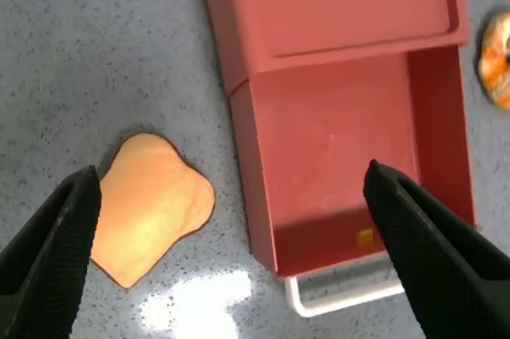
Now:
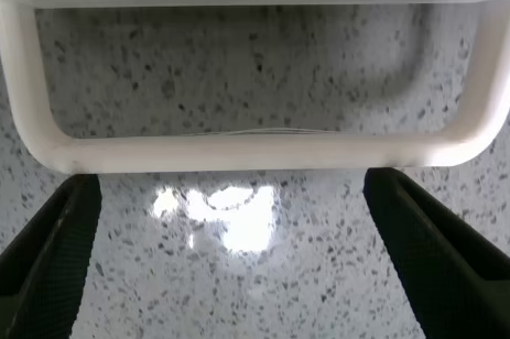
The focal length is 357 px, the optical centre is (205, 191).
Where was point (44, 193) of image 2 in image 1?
[259, 248]
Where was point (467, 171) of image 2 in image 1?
hidden
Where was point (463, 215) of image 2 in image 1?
hidden
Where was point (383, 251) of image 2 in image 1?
hidden
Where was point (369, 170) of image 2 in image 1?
on the gripper
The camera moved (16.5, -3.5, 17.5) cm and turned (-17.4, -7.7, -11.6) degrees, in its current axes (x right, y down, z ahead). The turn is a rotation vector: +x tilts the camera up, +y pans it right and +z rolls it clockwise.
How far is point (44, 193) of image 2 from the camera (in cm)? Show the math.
Match in image 1: (259, 248)
Lens distortion: small
Without the rotation = (259, 248) rotated by (17.4, 7.7, 11.6) degrees = (307, 154)
Disparity in x = 307 - 44 = 263 px
Pixels from centre = 307 - 205 = 102 px
Depth = (focal length * move right - pixels from centre * move ahead) / disparity = (357 * 16.5 - 102 * 17.5) / 263 = (5890.5 - 1785) / 263 = 4105.5 / 263 = 15.6 cm
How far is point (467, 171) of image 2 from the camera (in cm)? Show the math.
Match in image 1: hidden, so can't triangulate
Depth ≈ 15.8 cm
